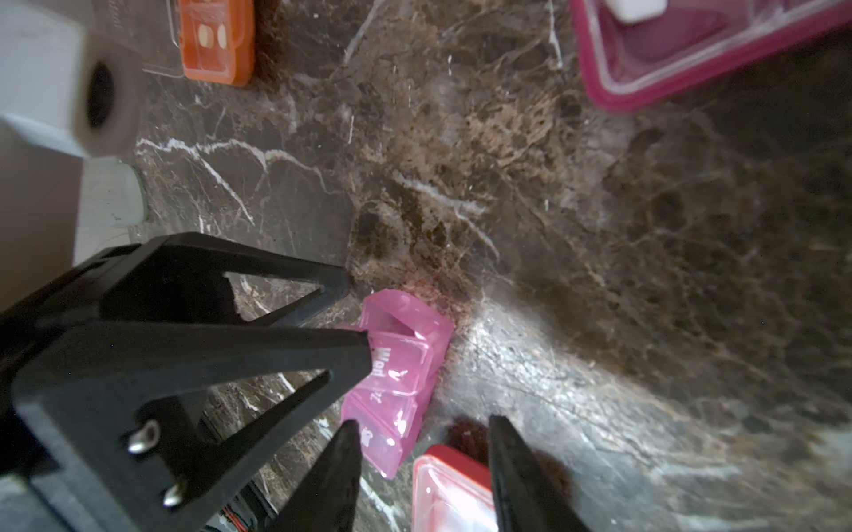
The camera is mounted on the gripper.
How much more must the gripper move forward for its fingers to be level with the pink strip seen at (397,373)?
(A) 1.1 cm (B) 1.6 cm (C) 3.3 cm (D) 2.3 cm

C

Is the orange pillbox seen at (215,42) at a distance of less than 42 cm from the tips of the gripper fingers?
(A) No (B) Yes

B

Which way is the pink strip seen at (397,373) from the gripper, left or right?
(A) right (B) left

B

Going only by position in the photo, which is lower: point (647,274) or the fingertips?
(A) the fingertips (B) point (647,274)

A

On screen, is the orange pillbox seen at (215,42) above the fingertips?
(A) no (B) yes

B

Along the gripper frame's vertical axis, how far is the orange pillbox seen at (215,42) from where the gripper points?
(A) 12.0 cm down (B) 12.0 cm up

B

